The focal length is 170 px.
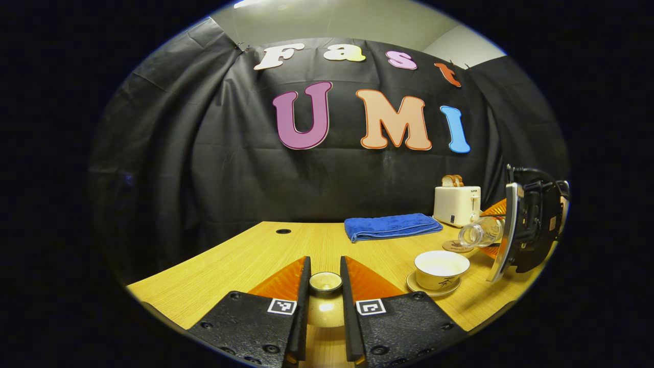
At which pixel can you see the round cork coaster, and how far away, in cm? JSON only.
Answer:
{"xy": [451, 247], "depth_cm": 29.3}

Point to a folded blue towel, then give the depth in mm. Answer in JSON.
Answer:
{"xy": [390, 226], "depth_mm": 524}

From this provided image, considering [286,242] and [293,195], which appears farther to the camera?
[293,195]

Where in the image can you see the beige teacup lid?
[324, 306]

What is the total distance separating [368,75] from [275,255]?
92.2cm

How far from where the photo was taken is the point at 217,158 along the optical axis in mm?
550

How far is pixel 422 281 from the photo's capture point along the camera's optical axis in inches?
6.44

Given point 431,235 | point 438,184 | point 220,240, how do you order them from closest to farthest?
point 431,235
point 220,240
point 438,184

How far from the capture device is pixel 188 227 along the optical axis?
45.5 centimetres

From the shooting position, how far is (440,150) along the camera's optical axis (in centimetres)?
61.4

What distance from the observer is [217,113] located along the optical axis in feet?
1.716

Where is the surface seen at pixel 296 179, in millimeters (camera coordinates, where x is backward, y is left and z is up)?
(-668, 121, 38)

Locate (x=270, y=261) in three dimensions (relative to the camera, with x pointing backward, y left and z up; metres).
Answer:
(-0.304, 0.117, -0.180)

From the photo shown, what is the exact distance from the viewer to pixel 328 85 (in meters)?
0.536

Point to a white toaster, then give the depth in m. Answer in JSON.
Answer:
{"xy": [457, 204], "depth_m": 0.438}

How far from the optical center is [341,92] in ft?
2.048

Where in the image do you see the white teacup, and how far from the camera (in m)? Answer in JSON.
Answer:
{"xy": [441, 267], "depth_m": 0.159}

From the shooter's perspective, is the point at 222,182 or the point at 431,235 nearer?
the point at 431,235

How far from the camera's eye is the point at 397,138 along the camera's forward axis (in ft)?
2.044

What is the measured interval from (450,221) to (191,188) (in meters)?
0.990

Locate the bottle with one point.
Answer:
[477,234]

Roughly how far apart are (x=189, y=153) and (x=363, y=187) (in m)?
0.720

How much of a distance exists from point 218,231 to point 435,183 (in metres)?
0.977
